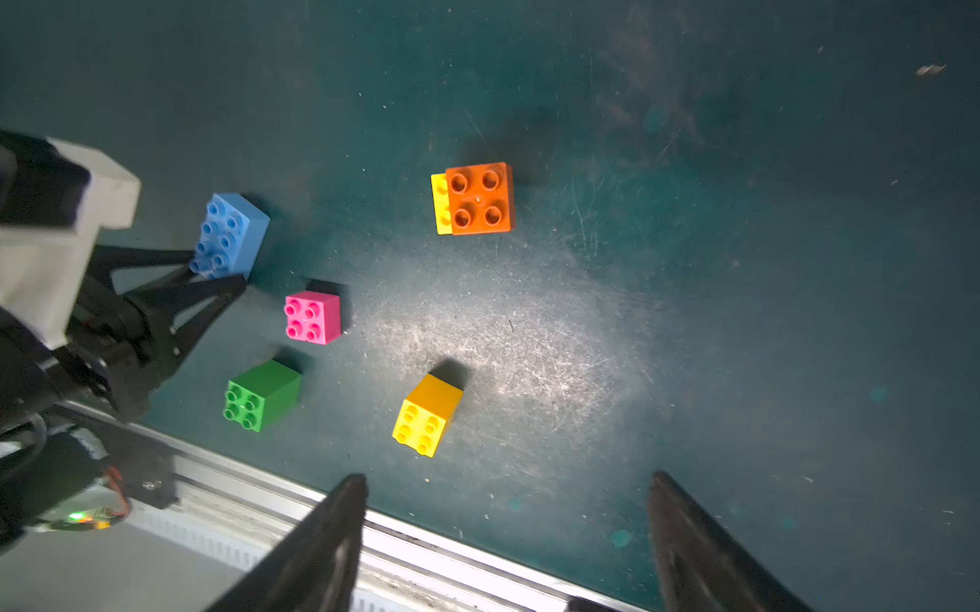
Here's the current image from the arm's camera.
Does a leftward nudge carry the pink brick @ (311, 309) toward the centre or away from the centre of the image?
Away from the centre
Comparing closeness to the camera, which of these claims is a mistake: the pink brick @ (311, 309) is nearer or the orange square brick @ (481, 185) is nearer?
The pink brick is nearer
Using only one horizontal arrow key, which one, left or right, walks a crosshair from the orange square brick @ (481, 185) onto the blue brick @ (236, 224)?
Left
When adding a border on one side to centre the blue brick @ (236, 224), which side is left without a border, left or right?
Right
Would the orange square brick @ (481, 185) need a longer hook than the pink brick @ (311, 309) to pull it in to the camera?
No
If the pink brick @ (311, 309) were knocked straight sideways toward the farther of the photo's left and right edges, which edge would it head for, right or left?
Right
